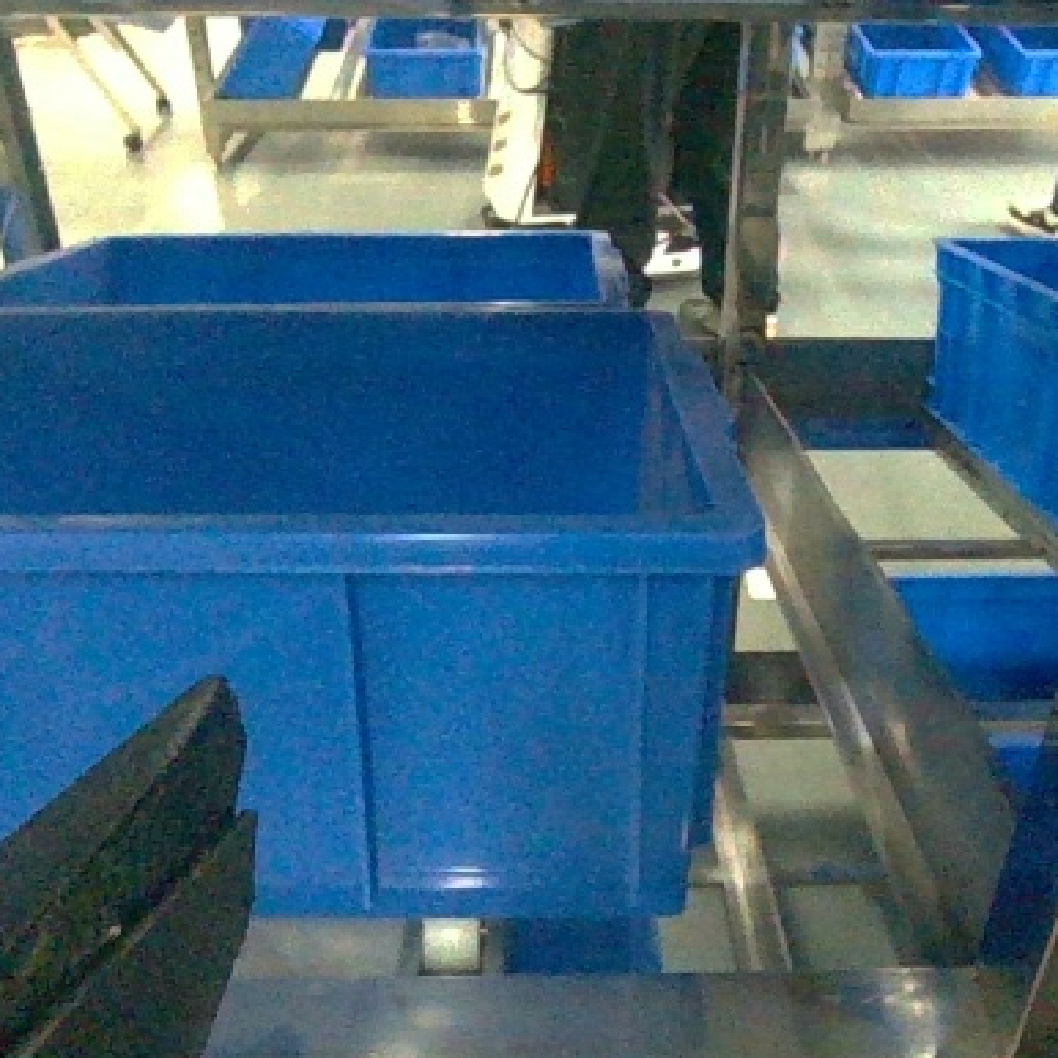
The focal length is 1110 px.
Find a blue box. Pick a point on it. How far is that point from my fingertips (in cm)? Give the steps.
Where the fingertips would meet: pixel (708, 693), depth ≈ 10.0 cm
Blue box: pixel (459, 264), depth ≈ 95.3 cm
Forward = object depth - fingertip depth = 95.3 - 10.0 = 85.3 cm
Right of the fingertips ≈ -14.0 cm
Down from the fingertips ≈ -17.6 cm
Distance = √(forward² + right² + down²) = √(85.3² + (-14.0)² + (-17.6)²) = 88.2 cm
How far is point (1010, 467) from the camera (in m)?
0.883
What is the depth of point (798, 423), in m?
1.070
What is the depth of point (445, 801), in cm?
40.6
